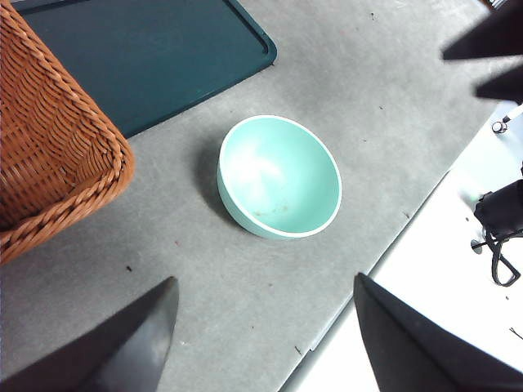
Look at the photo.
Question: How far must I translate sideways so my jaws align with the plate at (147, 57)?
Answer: 12.5 centimeters left

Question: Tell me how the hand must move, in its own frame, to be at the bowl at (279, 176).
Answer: 1.2 centimeters right / 4.7 centimeters down / 27.2 centimeters forward

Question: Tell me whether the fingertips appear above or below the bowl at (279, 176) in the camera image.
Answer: below

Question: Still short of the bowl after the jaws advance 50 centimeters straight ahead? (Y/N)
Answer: N

